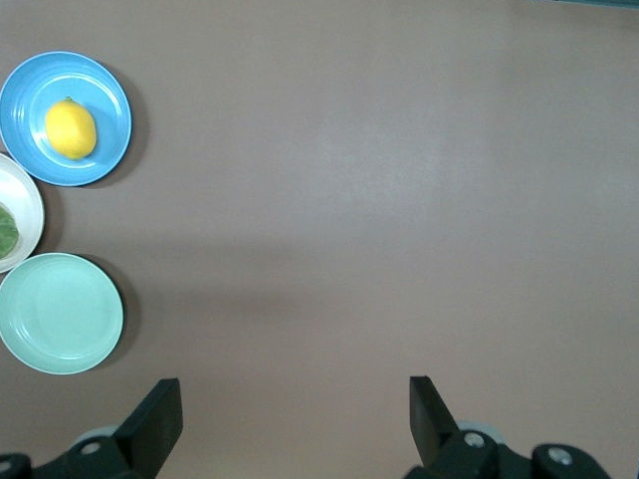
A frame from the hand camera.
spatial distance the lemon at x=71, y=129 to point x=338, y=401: 59.1cm.
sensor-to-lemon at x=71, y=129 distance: 54.9cm.
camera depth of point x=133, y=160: 61.9cm.
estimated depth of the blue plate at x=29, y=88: 59.4cm.
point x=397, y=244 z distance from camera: 63.8cm.
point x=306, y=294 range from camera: 64.4cm.
